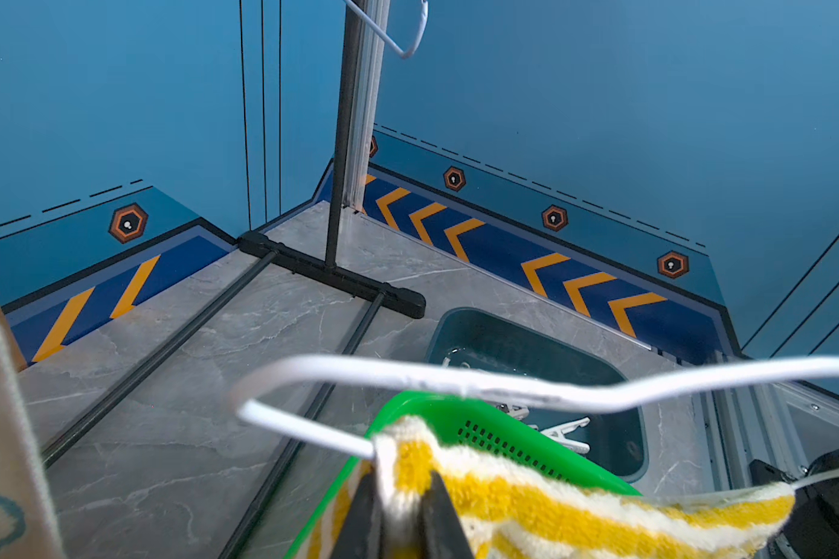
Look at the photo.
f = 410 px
Operator: How far is the cloth @ (559, 524) from the end effector fingertips?
(a) 0.041 m (b) 0.019 m (c) 0.028 m (d) 0.060 m
Robot: (d)
